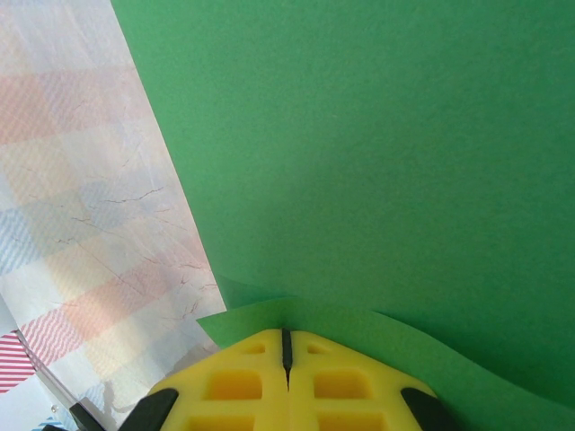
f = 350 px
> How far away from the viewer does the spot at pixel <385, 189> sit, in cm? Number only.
6.1
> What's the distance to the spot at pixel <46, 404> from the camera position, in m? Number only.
0.564
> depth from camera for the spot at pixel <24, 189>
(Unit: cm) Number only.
20.0
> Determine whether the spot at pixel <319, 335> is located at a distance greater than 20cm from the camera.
No.
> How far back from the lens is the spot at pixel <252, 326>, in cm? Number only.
9.4
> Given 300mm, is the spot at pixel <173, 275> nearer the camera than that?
Yes.
